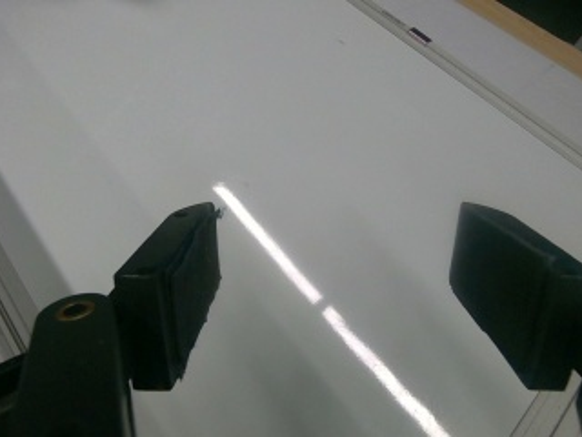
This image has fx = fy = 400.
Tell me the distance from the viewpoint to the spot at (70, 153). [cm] 18.3
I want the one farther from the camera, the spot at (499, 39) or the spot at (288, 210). spot at (499, 39)
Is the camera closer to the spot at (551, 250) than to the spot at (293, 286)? yes
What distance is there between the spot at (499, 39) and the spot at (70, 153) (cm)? 33.2
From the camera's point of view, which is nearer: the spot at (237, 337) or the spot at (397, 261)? spot at (237, 337)
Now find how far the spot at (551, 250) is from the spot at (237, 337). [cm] 11.0
